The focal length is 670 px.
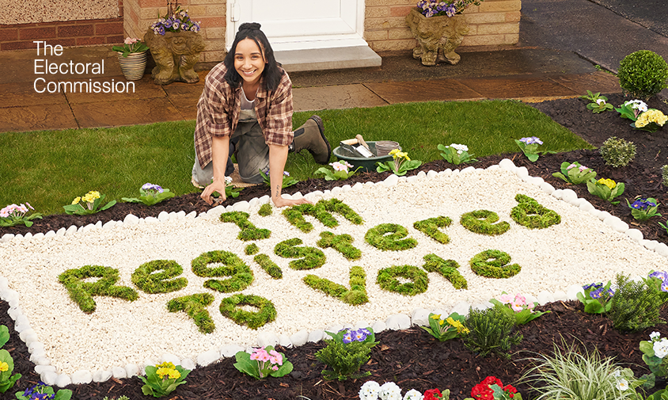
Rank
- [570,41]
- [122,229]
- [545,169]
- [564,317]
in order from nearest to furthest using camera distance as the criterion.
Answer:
[564,317], [122,229], [545,169], [570,41]

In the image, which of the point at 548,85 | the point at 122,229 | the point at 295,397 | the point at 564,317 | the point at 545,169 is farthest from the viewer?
the point at 548,85

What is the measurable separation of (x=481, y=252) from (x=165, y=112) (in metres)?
3.63

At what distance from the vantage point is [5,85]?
23.2 ft

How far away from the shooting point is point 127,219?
424cm

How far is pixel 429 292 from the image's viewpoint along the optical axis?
3.59 metres

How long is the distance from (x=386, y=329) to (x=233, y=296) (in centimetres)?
82

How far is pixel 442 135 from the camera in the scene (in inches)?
228

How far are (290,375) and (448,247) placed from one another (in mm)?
1509

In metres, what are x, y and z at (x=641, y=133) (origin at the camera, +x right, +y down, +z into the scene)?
(2.55, -0.55, 5.57)

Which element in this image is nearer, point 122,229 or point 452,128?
point 122,229

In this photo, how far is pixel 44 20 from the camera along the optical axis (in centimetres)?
820

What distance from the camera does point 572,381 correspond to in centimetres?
275

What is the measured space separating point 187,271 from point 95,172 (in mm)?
1676

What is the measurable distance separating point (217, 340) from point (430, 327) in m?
1.02

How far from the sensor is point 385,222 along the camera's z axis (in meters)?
4.36

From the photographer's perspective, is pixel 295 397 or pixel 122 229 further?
pixel 122 229

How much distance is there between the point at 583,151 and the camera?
5.32 meters

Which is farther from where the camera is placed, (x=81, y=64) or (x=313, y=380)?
(x=81, y=64)

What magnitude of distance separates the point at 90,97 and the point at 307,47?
104 inches

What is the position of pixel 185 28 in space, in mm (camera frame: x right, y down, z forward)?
(-1562, -1808, 7059)

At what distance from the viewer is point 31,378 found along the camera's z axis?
291 cm

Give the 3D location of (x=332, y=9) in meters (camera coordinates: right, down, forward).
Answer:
(-0.02, -2.30, 8.10)
